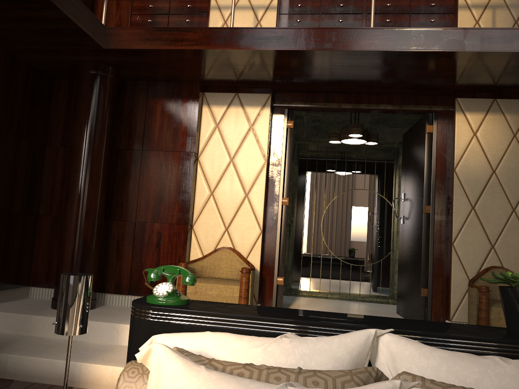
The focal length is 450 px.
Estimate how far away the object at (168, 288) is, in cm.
162.7
